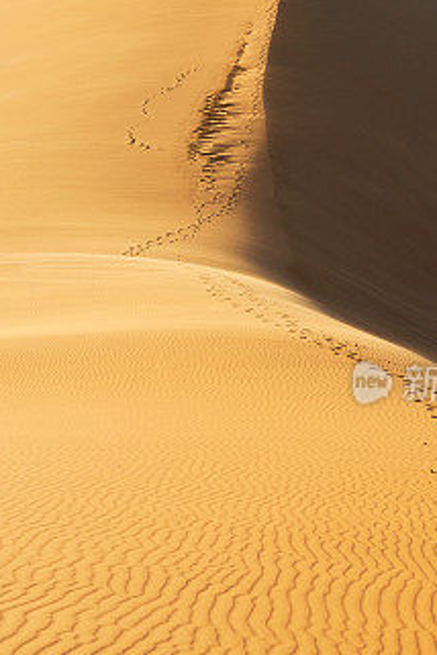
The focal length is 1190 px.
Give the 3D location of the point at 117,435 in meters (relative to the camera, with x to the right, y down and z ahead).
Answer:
(-0.79, 0.84, 9.21)

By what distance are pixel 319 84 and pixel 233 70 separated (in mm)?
1611

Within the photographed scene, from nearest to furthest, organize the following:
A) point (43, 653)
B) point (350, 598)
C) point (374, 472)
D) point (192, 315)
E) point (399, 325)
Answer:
1. point (43, 653)
2. point (350, 598)
3. point (374, 472)
4. point (192, 315)
5. point (399, 325)

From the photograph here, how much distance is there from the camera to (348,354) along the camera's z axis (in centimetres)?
1241

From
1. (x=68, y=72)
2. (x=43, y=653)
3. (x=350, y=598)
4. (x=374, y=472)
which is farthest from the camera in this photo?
(x=68, y=72)

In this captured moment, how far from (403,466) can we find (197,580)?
3.35m

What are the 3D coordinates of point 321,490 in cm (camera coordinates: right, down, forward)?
(70, 112, 814)

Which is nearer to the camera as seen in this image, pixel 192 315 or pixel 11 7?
pixel 192 315

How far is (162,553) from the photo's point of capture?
21.5 feet

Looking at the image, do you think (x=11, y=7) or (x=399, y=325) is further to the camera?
(x=11, y=7)

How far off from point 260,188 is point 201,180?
37.6 inches

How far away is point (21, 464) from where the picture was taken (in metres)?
8.29

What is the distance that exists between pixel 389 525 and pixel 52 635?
2.88 m

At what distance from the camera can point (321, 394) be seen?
35.8ft

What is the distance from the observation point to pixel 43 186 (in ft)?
59.0

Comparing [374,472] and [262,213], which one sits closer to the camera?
[374,472]

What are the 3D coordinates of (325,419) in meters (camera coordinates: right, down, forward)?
(0.91, 0.79, 10.23)

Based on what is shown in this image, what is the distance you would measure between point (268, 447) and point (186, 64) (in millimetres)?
13555

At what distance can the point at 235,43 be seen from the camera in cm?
2211

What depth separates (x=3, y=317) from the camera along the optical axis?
43.8 feet

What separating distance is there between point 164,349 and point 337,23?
13.9 metres

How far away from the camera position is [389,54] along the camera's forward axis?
24.0 metres

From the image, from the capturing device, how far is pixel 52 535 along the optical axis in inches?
265
